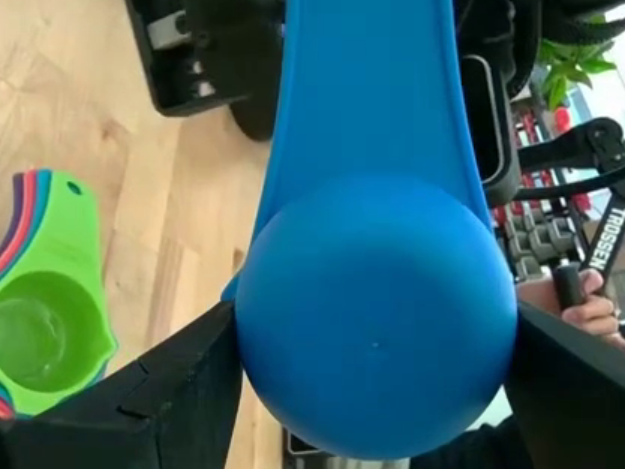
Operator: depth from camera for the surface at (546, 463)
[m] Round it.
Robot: The depth of the surface at (546, 463) is 0.08m.
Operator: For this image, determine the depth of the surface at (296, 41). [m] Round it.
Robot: From the viewpoint of this photo, the surface at (296, 41) is 0.10m away.
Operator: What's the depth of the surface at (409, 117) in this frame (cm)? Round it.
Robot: The surface at (409, 117) appears at a camera distance of 10cm.
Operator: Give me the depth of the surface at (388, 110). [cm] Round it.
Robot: The range from the camera to the surface at (388, 110) is 10cm.
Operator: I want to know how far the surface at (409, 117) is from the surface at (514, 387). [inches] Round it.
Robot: Going straight from the surface at (409, 117) to the surface at (514, 387) covers 2in.
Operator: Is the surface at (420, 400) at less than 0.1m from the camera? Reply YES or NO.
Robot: YES.
